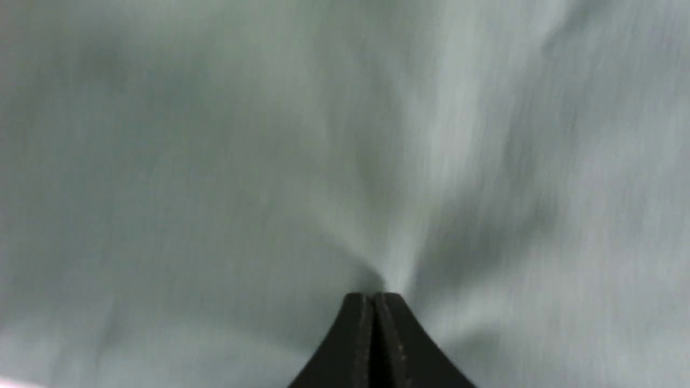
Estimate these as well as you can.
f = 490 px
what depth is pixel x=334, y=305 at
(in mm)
134mm
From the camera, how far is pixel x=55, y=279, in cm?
13.9cm
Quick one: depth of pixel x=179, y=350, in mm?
137mm
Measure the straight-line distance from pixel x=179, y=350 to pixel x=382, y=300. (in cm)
6.5cm
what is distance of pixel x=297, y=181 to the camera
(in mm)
129mm
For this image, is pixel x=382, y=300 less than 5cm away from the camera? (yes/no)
No
